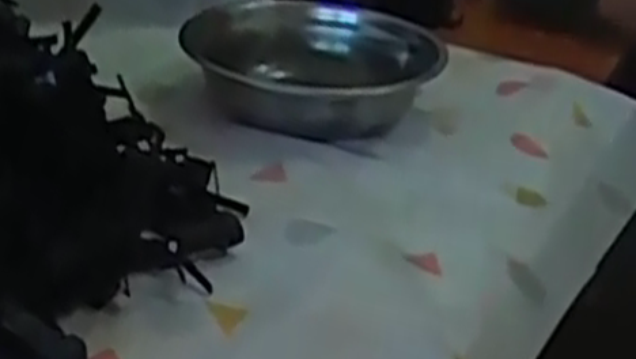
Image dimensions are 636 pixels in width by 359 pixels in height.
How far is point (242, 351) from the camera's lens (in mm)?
537

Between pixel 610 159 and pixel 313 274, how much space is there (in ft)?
1.115

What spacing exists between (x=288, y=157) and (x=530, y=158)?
186 mm

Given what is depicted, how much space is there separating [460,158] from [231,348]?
314 millimetres

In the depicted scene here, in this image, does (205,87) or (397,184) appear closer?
(397,184)

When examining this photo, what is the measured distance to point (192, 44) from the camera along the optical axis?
2.673 feet

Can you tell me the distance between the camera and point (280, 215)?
67.8 cm

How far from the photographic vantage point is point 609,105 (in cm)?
90.1

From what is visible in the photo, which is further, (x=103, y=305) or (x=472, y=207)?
(x=472, y=207)

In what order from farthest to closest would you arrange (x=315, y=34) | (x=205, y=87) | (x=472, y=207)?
(x=315, y=34) → (x=205, y=87) → (x=472, y=207)

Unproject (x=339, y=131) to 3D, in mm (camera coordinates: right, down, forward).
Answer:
(16, -36, 787)

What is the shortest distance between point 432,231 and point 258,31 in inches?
10.88

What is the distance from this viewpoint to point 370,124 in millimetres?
781

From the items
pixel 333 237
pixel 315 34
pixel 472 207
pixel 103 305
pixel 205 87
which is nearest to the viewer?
pixel 103 305

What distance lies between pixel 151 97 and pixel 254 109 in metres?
0.124

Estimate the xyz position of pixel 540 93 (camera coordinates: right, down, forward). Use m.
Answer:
(0.184, -0.072, 0.890)

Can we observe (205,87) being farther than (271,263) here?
Yes

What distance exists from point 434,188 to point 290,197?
0.107m

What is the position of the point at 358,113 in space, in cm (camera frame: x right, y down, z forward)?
(2.9, -4.8, 77.0)

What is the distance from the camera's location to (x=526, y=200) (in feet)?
2.452

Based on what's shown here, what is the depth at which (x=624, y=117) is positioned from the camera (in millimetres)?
891

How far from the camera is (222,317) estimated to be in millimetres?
578

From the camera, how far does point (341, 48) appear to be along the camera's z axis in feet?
2.966
